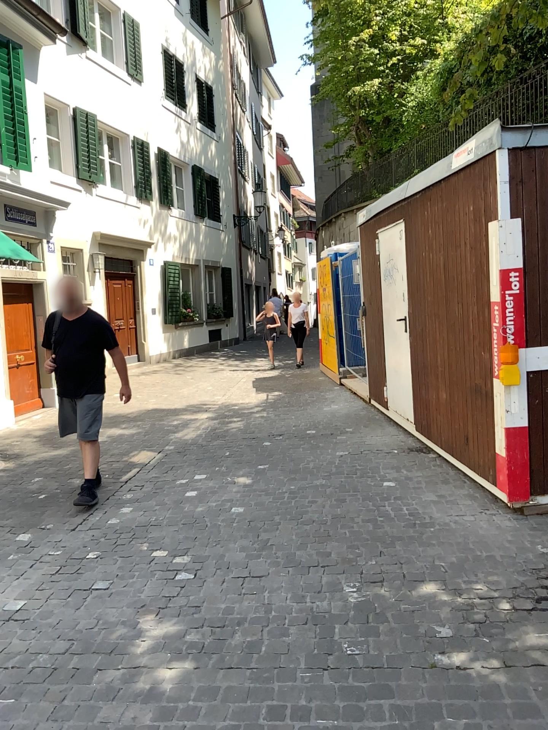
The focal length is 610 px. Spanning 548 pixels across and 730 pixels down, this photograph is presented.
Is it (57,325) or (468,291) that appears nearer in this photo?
(468,291)

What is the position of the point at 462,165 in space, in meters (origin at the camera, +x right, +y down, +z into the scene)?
(1.26, -1.33, 4.11)

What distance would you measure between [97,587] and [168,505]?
1.28 metres

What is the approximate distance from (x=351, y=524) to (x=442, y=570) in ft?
2.78

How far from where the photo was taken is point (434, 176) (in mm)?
4398

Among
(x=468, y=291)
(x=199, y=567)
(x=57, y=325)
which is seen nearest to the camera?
(x=199, y=567)

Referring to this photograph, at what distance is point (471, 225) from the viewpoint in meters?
4.26

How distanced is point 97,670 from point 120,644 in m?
0.19

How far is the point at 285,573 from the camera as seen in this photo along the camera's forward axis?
338 cm

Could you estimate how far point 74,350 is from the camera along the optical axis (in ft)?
16.0

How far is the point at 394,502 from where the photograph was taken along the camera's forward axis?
4348mm

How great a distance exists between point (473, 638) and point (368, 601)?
548 millimetres

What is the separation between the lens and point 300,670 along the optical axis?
2510 mm

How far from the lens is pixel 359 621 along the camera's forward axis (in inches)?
111

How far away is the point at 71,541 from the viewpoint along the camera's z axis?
4.05 metres

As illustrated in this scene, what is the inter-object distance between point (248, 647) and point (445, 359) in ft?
9.68

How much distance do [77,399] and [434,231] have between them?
10.4 feet

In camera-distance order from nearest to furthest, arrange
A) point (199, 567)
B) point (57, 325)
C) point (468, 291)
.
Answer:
point (199, 567)
point (468, 291)
point (57, 325)

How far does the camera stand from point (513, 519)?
12.7 feet

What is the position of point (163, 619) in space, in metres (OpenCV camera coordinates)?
(-0.55, 1.25, 2.98)

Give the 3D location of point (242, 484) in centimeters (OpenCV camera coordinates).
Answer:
(-27, 100, 499)
